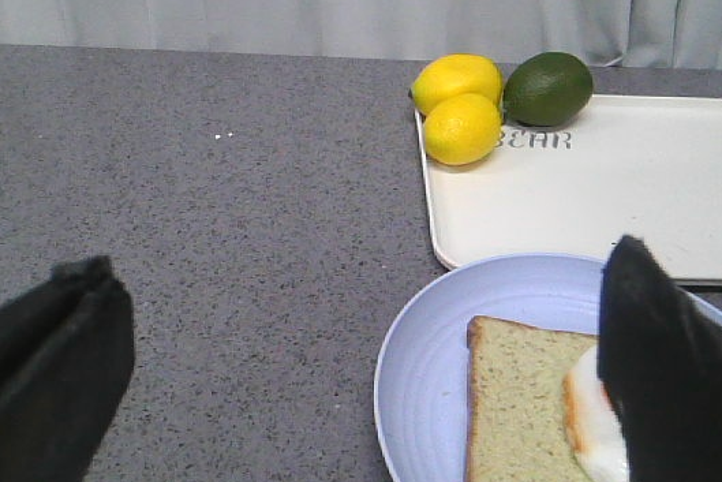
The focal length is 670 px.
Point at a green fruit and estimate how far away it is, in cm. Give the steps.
Position in the image: (550, 86)
Opposite edges: (504, 89), (593, 89)
Apparent size = 593 − 504 = 89 px
True size ≈ 7.9 cm
Depth = focal length × true size / apparent size = 670 × 7.9 / 89 = 59.5 cm
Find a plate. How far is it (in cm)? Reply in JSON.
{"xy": [550, 291], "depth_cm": 42.5}
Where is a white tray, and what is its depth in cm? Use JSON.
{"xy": [662, 171], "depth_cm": 58.3}
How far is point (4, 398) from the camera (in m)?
0.069
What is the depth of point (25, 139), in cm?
57.5
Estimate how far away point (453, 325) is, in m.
0.401
